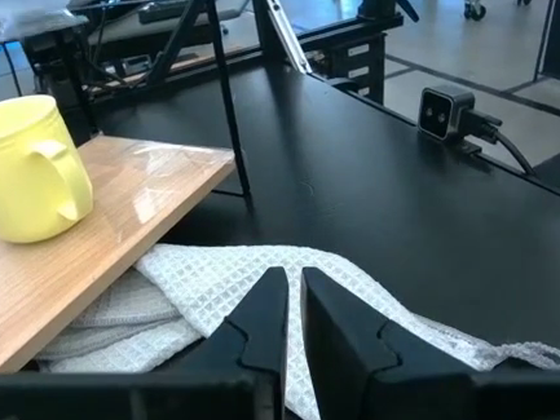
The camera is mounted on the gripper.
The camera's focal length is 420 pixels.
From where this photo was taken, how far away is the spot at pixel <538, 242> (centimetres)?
30 centimetres.
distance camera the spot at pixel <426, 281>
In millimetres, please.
284 millimetres.
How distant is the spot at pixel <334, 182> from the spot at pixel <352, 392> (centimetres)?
34 centimetres.
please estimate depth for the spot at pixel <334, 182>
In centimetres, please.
40 centimetres.
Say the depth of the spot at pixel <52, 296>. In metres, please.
0.26 metres.
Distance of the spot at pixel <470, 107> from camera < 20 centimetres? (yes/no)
No.
